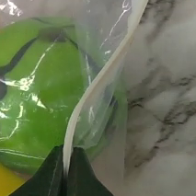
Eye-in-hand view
Question: Need to know the nearer one: the green striped ball near x=29, y=105 or pixel x=176, y=95.
Answer: In this photo, of the green striped ball near x=29, y=105 and pixel x=176, y=95, the one closer to the camera is the green striped ball near x=29, y=105.

Question: how far away is pixel x=39, y=99 from the camera in this shot
Answer: The distance between the lens and pixel x=39, y=99 is 152 mm.

Question: How far back from the lens is pixel x=79, y=85?
Answer: In camera coordinates, pixel x=79, y=85 has a depth of 160 mm.

Question: Check: pixel x=52, y=96 nearer than 70 mm to camera?
Answer: No

Question: Checking: how far is pixel x=55, y=123 from my camera right now?
Answer: The range from the camera to pixel x=55, y=123 is 152 mm.

Question: Nearer to camera: pixel x=87, y=182, or pixel x=16, y=61?
Answer: For pixel x=87, y=182 versus pixel x=16, y=61, closer to the camera is pixel x=87, y=182.

Question: If you stretched a string from pixel x=176, y=95 straight to the green striped ball near x=29, y=105, how long would it be?
Answer: The 3D distance between pixel x=176, y=95 and the green striped ball near x=29, y=105 comes to 101 mm.

Question: Distance, pixel x=87, y=182 to pixel x=16, y=61?
Answer: Pixel x=87, y=182 and pixel x=16, y=61 are 76 mm apart.

